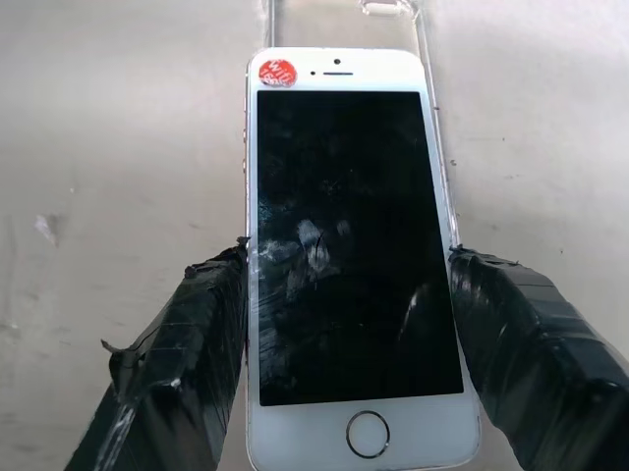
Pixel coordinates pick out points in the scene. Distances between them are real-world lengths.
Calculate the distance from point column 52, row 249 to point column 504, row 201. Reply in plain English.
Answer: Approximately 132 millimetres.
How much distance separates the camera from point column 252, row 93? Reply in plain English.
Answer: 116 millimetres.
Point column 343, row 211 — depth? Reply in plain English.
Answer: 105 millimetres, roughly.
